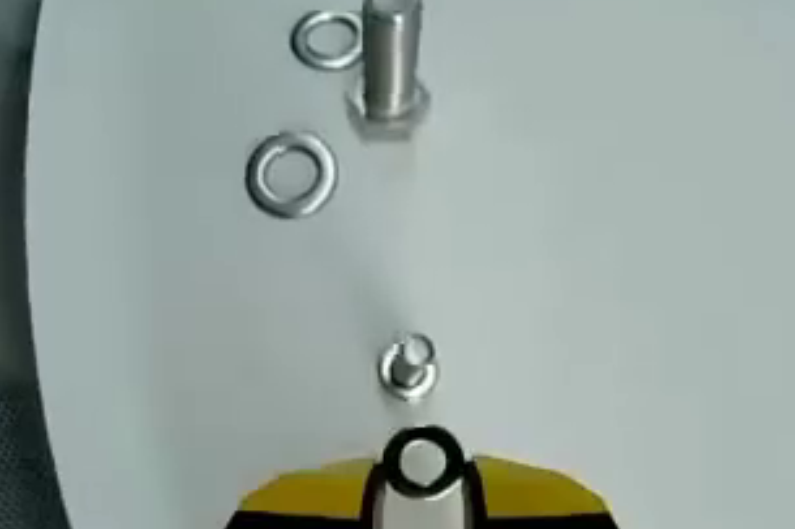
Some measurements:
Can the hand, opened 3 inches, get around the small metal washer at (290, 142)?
Yes.
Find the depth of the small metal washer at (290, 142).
21.9 centimetres.
